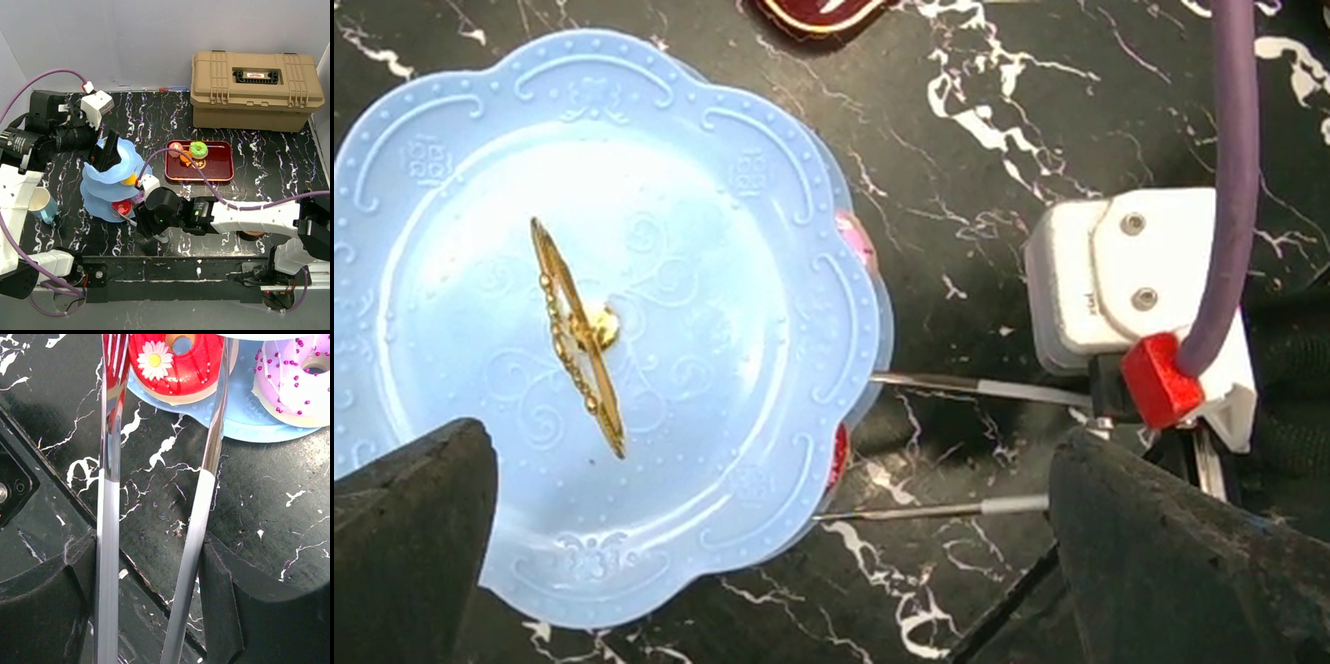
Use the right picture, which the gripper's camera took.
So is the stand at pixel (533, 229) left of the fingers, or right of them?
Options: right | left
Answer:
left
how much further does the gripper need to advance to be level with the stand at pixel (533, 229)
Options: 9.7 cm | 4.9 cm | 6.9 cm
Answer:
9.7 cm
